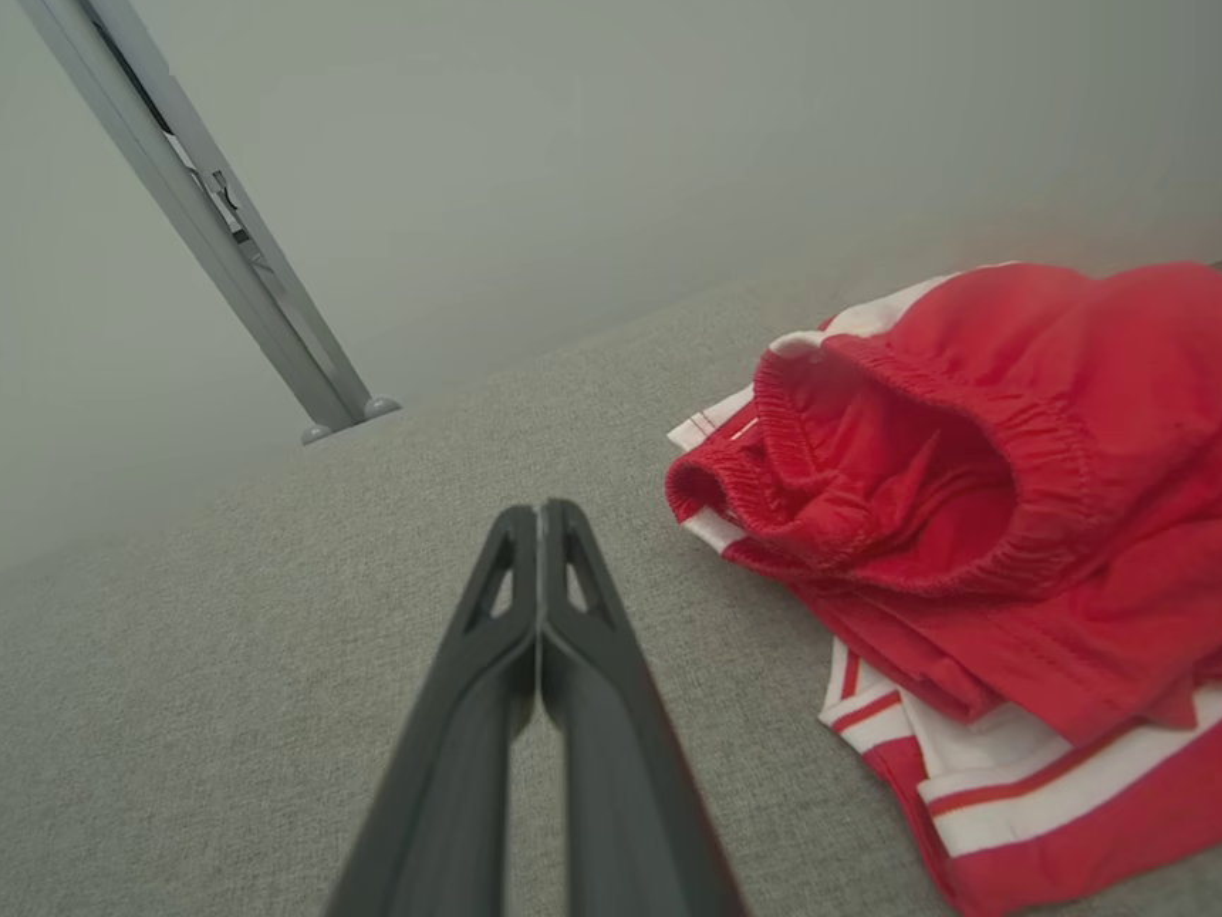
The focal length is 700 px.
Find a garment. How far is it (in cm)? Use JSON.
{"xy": [1073, 519], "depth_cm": 15.0}
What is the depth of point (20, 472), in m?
0.782
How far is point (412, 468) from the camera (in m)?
0.384
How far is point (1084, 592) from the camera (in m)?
0.162
